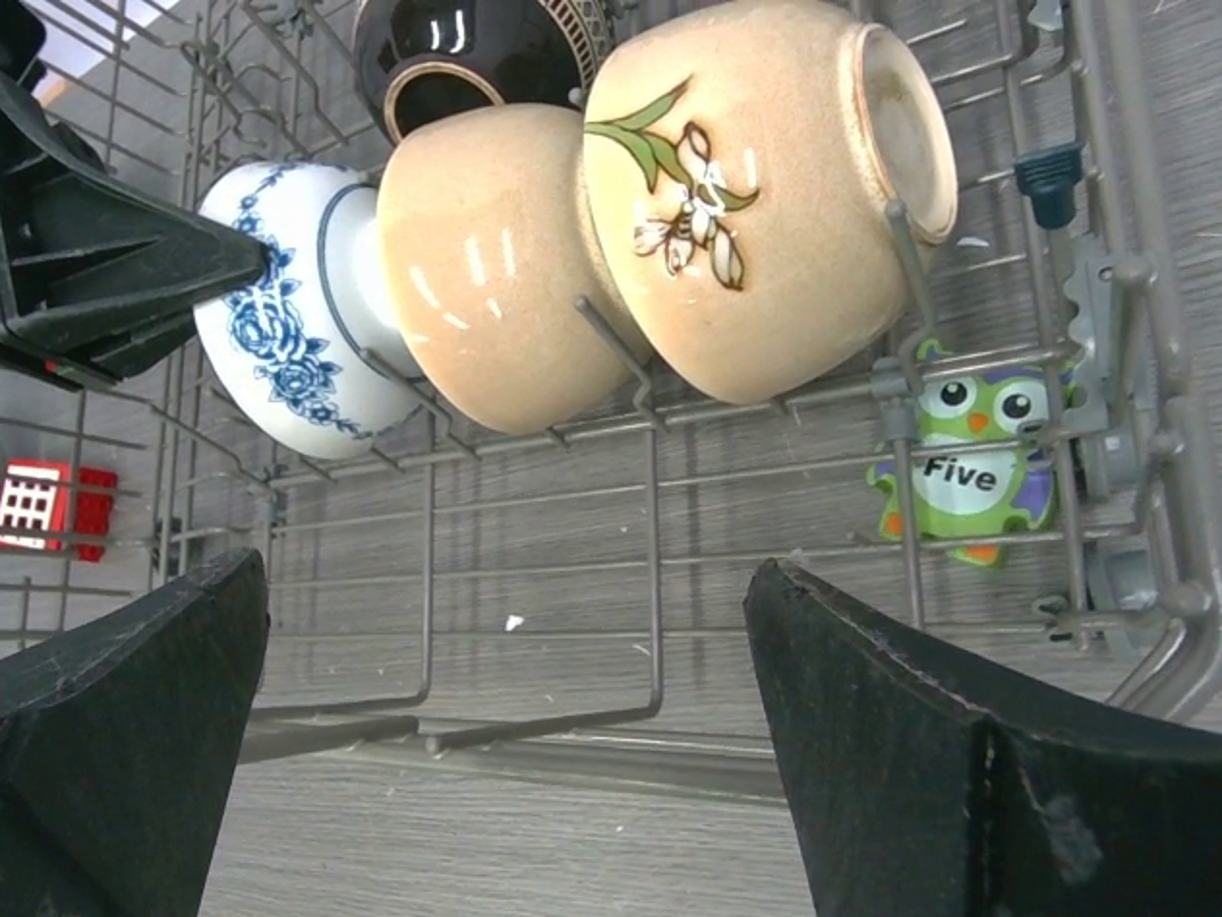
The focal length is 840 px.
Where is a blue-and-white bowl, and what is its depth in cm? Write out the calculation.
Location: (289, 327)
Endpoints: (264, 163), (333, 457)
Size in pixels = √((333 - 264)² + (457 - 163)²) = 302 px
True size ≈ 10.9 cm
Depth = focal length × true size / size in pixels = 840 × 10.9 / 302 = 30.3 cm
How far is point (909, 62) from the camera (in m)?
0.216
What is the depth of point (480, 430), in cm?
40.5
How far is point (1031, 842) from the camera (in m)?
0.068
